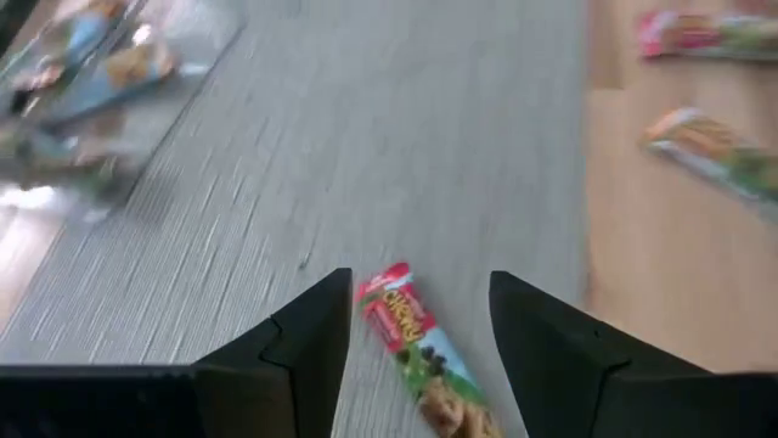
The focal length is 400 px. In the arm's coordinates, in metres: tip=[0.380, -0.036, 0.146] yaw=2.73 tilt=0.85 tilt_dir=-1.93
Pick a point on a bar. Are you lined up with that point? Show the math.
Bar: at (418, 347)
Going straight down, the gripper lands at: (423, 364)
Offset right in the picture ≈ -0.002 m
Offset up in the picture ≈ 0.010 m
Picture right, in the arm's axes = (cos(yaw), sin(yaw)) = (cos(2.73), sin(2.73)) = (-0.916, 0.400)
Picture up, in the arm's axes = (-sin(yaw), cos(yaw)) = (-0.400, -0.916)
Move = offset right × picture right + offset up × picture up = -0.002 × (-0.916, 0.400) + 0.010 × (-0.400, -0.916) = (-0.002, -0.010) m
New position = tip + move = (0.380, -0.036) + (-0.002, -0.010) = (0.378, -0.046) m
Length of the move = √((-0.002)² + (-0.010)²) = 0.010 m
Lined up (within 0.02 m)? 0.010 < 0.02, so yes
